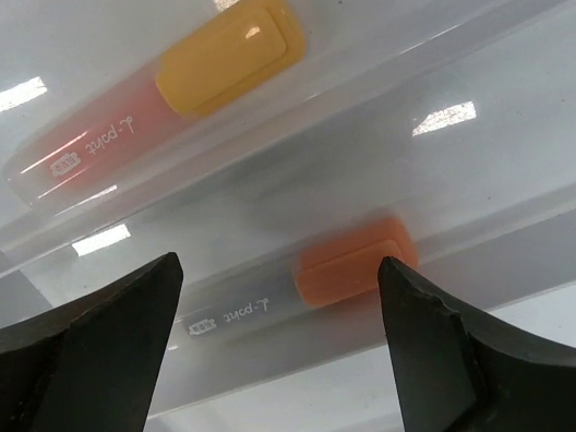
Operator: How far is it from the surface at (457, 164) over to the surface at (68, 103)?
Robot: 14.2 cm
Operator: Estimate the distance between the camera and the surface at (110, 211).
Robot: 17.3 cm
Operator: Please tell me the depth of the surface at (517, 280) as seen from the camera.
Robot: 14.6 cm
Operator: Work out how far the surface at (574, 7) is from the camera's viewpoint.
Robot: 12.7 cm
